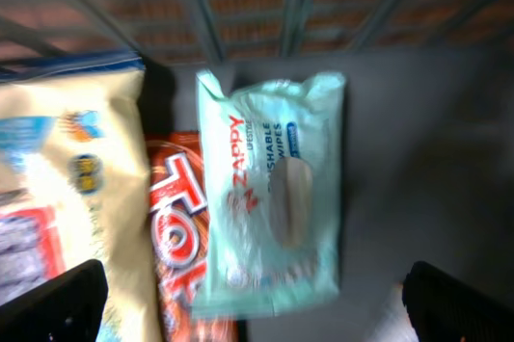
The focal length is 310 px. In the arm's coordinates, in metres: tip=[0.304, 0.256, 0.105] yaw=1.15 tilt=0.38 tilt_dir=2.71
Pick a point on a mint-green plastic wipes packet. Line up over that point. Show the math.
Mint-green plastic wipes packet: pixel (269, 126)
Going straight down, the gripper lands at: (251, 229)
Offset right in the picture: about 0.007 m
Offset up in the picture: about 0.049 m
Picture right, in the arm's axes = (cos(yaw), sin(yaw)) = (cos(1.15), sin(1.15)) = (0.408, 0.913)
Picture up, in the arm's axes = (-sin(yaw), cos(yaw)) = (-0.913, 0.408)
Move = offset right * picture right + offset up * picture up = 0.007 * (0.408, 0.913) + 0.049 * (-0.913, 0.408) = (-0.042, 0.026) m
New position = tip + move = (0.304, 0.256) + (-0.042, 0.026) = (0.262, 0.282) m
Length of the move = sqrt((-0.042)^2 + 0.026^2) = 0.049 m
Lined up already (within 0.02 m)? 0.049 >= 0.02, so no
